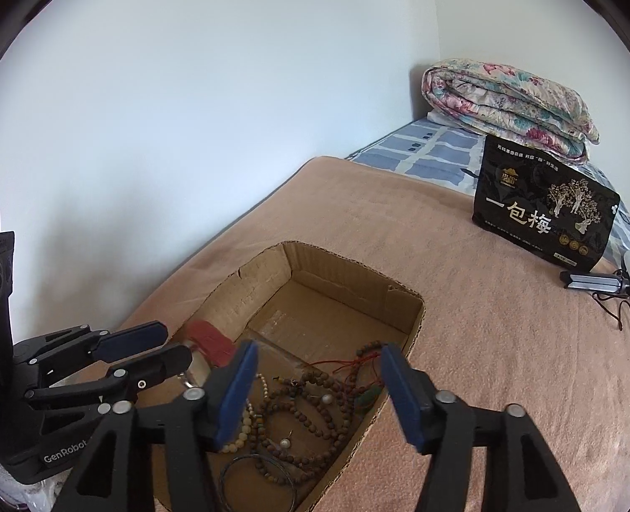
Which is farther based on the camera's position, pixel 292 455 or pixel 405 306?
pixel 405 306

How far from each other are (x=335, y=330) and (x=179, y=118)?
1.149 ft

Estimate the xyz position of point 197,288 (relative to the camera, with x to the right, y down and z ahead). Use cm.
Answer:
(-16.1, 4.2, 32.7)

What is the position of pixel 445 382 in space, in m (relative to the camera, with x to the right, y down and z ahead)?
(0.123, 0.116, 0.198)

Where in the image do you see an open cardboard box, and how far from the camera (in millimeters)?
(335, 271), 257 millimeters

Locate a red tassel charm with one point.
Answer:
(210, 342)

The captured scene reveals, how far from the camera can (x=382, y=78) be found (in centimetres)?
64.8

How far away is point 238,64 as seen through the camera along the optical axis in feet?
1.052

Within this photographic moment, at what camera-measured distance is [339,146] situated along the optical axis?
0.613m

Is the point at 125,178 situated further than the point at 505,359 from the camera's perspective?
Yes

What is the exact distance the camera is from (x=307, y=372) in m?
0.222

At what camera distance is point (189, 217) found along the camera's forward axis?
0.373 m

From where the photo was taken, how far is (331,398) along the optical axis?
198 mm

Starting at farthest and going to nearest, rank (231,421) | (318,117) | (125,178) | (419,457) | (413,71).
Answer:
1. (413,71)
2. (318,117)
3. (125,178)
4. (419,457)
5. (231,421)

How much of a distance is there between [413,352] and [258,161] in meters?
0.396

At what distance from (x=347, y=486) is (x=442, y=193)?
0.458 m

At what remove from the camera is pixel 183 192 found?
349mm

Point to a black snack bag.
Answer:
(545,212)

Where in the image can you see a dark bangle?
[258, 489]

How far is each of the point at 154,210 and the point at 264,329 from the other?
0.784 feet

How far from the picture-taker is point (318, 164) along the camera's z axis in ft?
1.721
